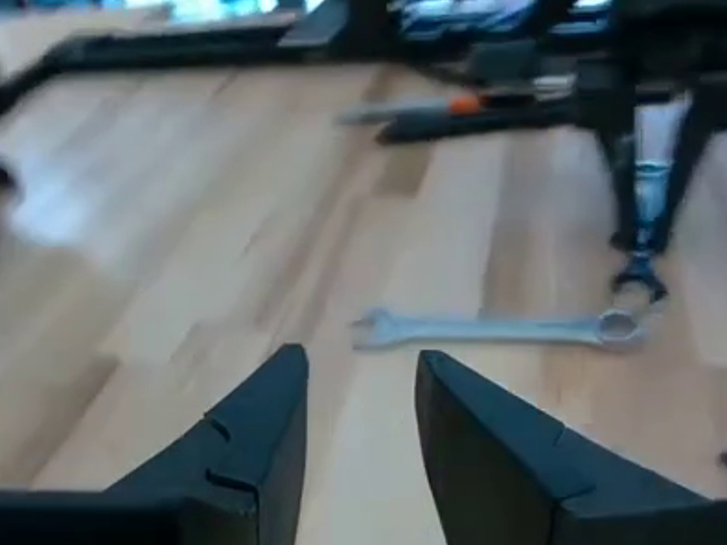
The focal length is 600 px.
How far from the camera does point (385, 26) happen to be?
52.9 cm

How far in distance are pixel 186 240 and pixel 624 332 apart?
0.792 ft

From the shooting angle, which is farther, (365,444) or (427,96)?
(427,96)

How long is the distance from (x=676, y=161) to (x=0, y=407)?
33.6 centimetres

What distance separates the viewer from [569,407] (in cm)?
23.6

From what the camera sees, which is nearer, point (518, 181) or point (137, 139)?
point (518, 181)

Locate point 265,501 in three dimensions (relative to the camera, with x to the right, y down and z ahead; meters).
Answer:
(-0.011, 0.025, 0.063)

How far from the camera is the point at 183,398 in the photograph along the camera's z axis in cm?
25.7

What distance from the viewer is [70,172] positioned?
1.480 ft

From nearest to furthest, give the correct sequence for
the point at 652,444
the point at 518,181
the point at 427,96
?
the point at 652,444 → the point at 518,181 → the point at 427,96

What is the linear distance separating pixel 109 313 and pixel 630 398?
249 mm

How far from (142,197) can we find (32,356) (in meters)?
0.150

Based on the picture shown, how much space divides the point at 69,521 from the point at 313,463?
202 mm

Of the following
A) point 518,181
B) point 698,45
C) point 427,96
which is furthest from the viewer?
point 427,96

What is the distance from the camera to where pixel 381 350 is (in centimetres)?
26.8

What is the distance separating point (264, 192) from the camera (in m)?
0.390

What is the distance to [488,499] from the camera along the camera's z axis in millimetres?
75

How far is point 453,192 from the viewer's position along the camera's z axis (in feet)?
1.193

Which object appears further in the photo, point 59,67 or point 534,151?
point 59,67

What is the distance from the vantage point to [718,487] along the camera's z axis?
206mm

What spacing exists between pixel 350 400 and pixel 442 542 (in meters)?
0.069

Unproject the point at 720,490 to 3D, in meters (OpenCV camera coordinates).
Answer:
(0.116, 0.071, 0.205)

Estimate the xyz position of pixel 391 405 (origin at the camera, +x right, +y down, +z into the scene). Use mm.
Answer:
(11, 54, 244)
